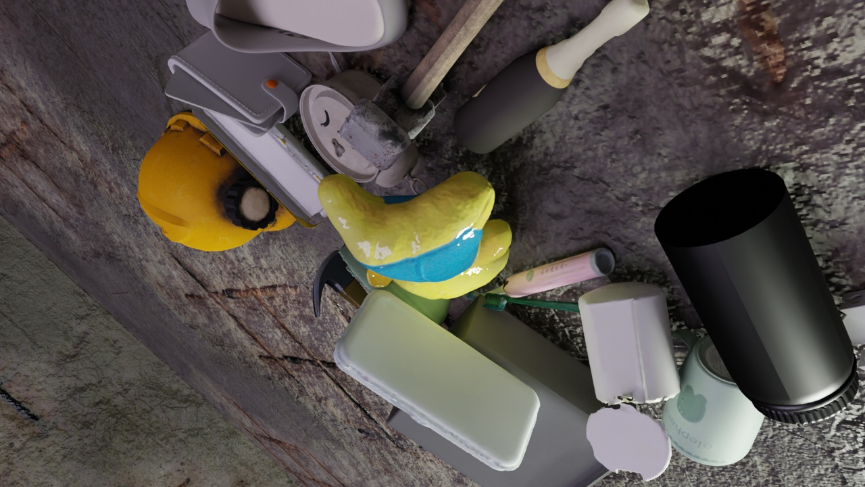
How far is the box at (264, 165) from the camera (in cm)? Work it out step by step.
Opposite edges: (198, 107), (316, 225)
True size ≈ 19.6 cm
Apparent size = sqrt((316 - 198)^2 + (225 - 107)^2) = 167 px
Focal length ≈ 620 px
Depth = focal length * true size / apparent size = 620 * 19.6 / 167 = 72.8 cm
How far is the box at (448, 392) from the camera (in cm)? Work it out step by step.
Opposite edges: (349, 323), (529, 442)
True size ≈ 22.1 cm
Apparent size = sqrt((529 - 349)^2 + (442 - 323)^2) = 216 px
Depth = focal length * true size / apparent size = 620 * 22.1 / 216 = 63.4 cm
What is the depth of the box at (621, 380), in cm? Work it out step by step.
Opposite edges: (632, 282), (644, 480)
True size ≈ 17.7 cm
Apparent size = sqrt((644 - 632)^2 + (480 - 282)^2) = 198 px
Depth = focal length * true size / apparent size = 620 * 17.7 / 198 = 55.4 cm
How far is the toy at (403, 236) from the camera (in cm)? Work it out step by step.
Opposite edges: (336, 230), (510, 226)
True size ≈ 15.6 cm
Apparent size = sqrt((510 - 336)^2 + (230 - 226)^2) = 174 px
Depth = focal length * true size / apparent size = 620 * 15.6 / 174 = 55.6 cm
